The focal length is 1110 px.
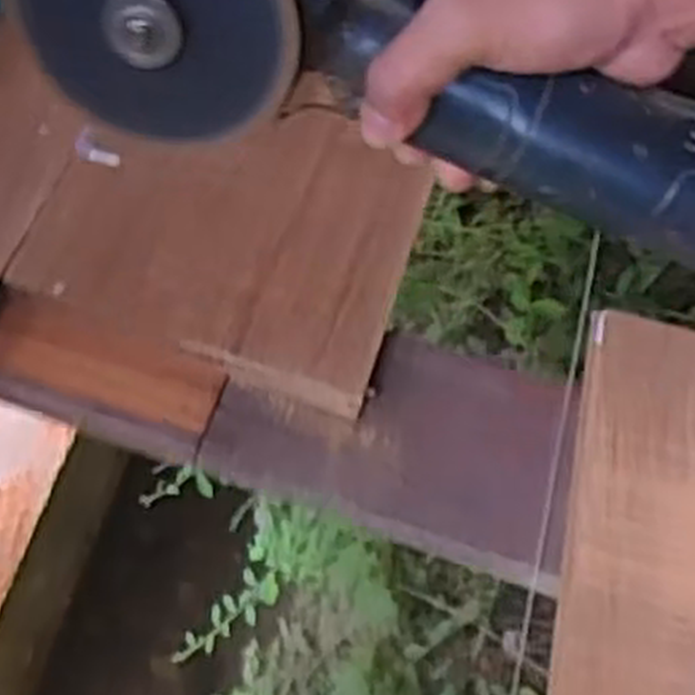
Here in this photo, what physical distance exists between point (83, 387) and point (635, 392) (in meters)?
0.244

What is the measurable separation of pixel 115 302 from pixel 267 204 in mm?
90

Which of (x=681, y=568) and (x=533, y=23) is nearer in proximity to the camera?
(x=533, y=23)

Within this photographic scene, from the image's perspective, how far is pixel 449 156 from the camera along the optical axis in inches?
16.35

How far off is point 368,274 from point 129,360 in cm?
11.7

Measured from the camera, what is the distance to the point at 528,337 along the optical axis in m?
1.664

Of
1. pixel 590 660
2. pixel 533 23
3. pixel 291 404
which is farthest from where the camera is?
pixel 291 404

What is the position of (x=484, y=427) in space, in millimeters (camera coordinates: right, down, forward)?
(59, 34, 500)

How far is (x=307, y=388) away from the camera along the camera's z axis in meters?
0.494

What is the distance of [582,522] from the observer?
1.554 feet

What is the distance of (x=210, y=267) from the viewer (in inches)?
20.23

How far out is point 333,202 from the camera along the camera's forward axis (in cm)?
53.9

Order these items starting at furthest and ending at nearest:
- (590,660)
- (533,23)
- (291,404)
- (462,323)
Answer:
(462,323) → (291,404) → (590,660) → (533,23)

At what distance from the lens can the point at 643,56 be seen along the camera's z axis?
388mm

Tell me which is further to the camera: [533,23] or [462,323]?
[462,323]

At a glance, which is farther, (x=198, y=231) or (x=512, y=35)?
(x=198, y=231)

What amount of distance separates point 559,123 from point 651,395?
162 millimetres

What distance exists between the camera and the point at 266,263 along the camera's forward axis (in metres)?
0.519

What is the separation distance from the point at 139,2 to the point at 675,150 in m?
0.195

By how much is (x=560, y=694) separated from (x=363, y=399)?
141 millimetres

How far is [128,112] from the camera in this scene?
394 mm

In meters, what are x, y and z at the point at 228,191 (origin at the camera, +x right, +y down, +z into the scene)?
(-0.058, -0.076, 0.535)

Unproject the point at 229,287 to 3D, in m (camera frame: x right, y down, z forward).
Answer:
(-0.054, -0.028, 0.510)
